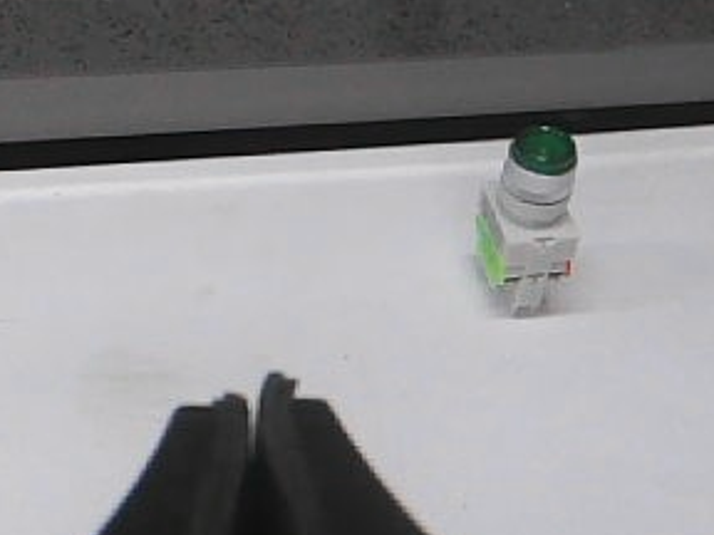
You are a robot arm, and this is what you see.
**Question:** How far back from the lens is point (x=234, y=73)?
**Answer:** 0.540 meters

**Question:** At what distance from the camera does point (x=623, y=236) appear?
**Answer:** 0.555 meters

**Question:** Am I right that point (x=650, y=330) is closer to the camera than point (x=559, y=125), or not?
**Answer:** yes

